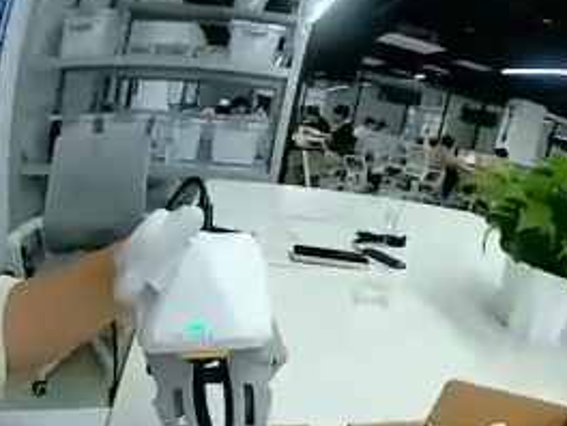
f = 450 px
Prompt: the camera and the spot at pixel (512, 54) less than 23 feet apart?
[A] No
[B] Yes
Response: [B] Yes

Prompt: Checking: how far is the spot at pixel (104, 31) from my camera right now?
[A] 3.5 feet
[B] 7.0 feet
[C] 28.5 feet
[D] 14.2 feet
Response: [B] 7.0 feet

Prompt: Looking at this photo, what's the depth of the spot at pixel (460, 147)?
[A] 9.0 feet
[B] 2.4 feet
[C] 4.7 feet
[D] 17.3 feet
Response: [D] 17.3 feet

